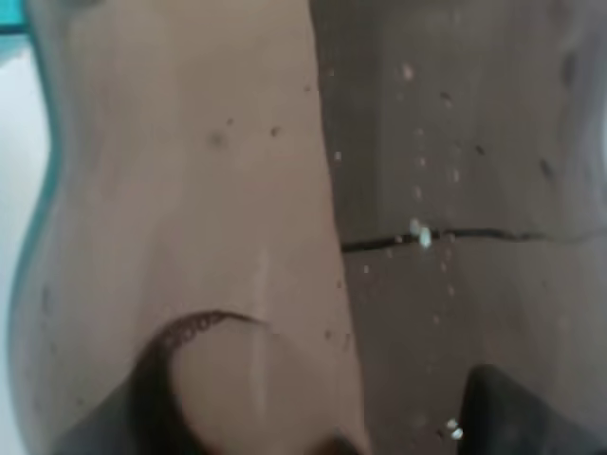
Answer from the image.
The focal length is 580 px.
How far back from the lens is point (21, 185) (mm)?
approximately 193 millimeters
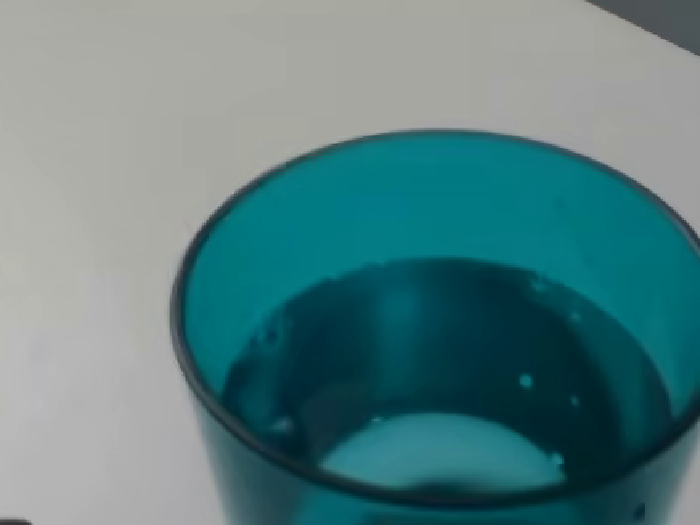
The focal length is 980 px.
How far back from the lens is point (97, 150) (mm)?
approximately 296 millimeters
